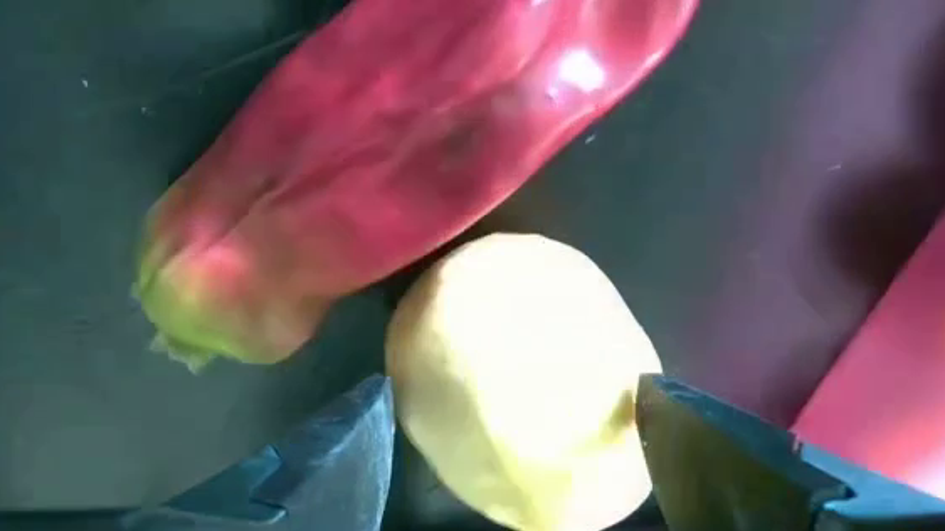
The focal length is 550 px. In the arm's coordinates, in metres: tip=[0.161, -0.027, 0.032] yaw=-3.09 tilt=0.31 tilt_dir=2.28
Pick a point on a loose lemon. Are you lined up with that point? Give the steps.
Loose lemon: pixel (518, 404)
Spot straight below the gripper: (525, 397)
Error right in the image ≈ -0.002 m
Error up in the image ≈ 0.001 m
Image right, in the arm's axes = (cos(yaw), sin(yaw)) = (cos(-3.09), sin(-3.09)) = (-0.999, -0.052)
Image up, in the arm's axes = (-sin(yaw), cos(yaw)) = (0.052, -0.999)
Move = error right · image right + error up · image up = -0.002 · (-0.999, -0.052) + 0.001 · (0.052, -0.999) = (0.002, -0.001) m
Goal = tip + move = (0.161, -0.027) + (0.002, -0.001) = (0.163, -0.028) m
Length of the move = √(0.002² + (-0.001)²) = 0.002 m
Lined up (within 0.02 m)? 0.002 < 0.02, so yes
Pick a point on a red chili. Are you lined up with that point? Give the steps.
Red chili: pixel (416, 141)
Spot straight below the gripper: (525, 397)
Error right in the image ≈ -0.018 m
Error up in the image ≈ 0.051 m
Image right, in the arm's axes = (cos(yaw), sin(yaw)) = (cos(-3.09), sin(-3.09)) = (-0.999, -0.052)
Image up, in the arm's axes = (-sin(yaw), cos(yaw)) = (0.052, -0.999)
Move = error right · image right + error up · image up = -0.018 · (-0.999, -0.052) + 0.051 · (0.052, -0.999) = (0.021, -0.050) m
Goal = tip + move = (0.161, -0.027) + (0.021, -0.050) = (0.182, -0.077) m
Length of the move = √(0.021² + (-0.050)²) = 0.054 m
Lined up (within 0.02 m)? 0.054 ≥ 0.02, so no
